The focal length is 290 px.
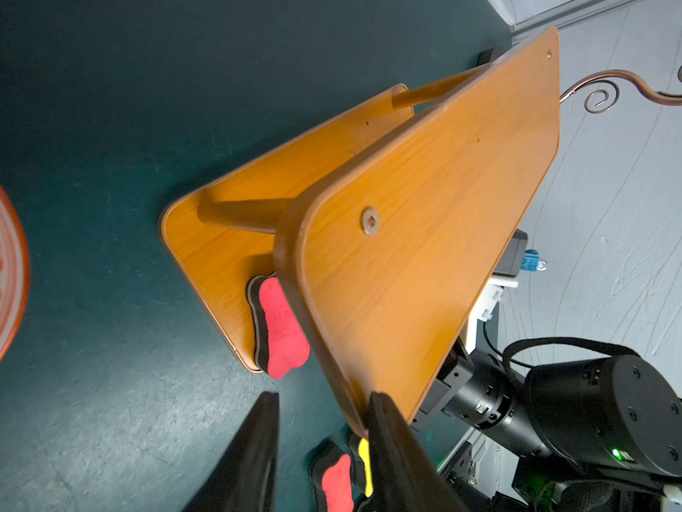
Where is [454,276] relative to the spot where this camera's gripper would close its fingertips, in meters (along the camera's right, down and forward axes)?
(0.056, -0.039, 0.036)

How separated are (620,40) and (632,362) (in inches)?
23.27

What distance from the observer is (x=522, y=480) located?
232 mm

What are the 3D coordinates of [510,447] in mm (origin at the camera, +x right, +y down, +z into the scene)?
(129, 137, 231)

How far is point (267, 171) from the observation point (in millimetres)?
217

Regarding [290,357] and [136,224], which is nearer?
[136,224]

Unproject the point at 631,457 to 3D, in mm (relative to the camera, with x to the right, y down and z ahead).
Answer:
(160, 104, 172)

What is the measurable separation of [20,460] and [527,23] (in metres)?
0.85

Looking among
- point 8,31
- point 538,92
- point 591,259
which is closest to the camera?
point 8,31

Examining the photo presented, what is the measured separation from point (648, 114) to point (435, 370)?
65.3cm

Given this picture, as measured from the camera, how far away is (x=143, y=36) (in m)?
0.15

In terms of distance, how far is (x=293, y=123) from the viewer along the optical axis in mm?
233

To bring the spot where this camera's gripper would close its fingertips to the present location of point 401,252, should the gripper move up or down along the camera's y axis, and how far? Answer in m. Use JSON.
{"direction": "up", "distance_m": 0.049}

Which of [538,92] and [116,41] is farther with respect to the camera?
[538,92]

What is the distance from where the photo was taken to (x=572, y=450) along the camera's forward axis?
0.633ft

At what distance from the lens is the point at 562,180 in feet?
1.91

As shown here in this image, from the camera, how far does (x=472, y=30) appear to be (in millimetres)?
455

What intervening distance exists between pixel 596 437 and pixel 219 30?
0.34 meters

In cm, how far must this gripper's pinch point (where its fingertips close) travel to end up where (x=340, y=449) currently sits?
26.0

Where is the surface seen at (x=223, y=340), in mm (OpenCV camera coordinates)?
(-87, 58, 206)

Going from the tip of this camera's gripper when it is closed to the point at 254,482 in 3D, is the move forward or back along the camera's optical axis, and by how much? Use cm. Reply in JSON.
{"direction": "back", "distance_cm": 3.1}

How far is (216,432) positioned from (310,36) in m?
0.30

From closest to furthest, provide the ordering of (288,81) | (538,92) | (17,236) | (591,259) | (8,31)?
(17,236)
(8,31)
(538,92)
(288,81)
(591,259)

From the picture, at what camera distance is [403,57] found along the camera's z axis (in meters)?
0.33

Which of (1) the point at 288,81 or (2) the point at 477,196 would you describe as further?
(1) the point at 288,81

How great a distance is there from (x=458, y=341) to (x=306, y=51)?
247mm

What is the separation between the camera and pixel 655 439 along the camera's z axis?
0.18 metres
